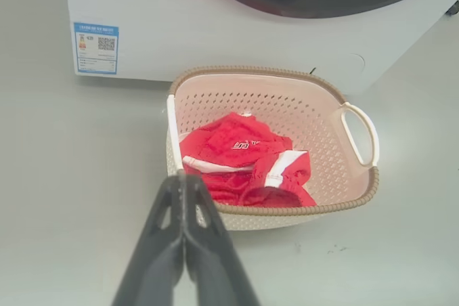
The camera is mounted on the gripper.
the move from the basket at (290,99) to the printed label at (95,36) in camera left/right, up/down, forward/back? I need it in cm. left 31.5, up 8.7 and back 5.5
Direction in the image for moving the white handle to the printed label? Answer up or down. up
Answer right or left: where is the white handle relative to the printed label in the photo? right
Given a 3cm finger opening, is the printed label narrow enough? True or false? false
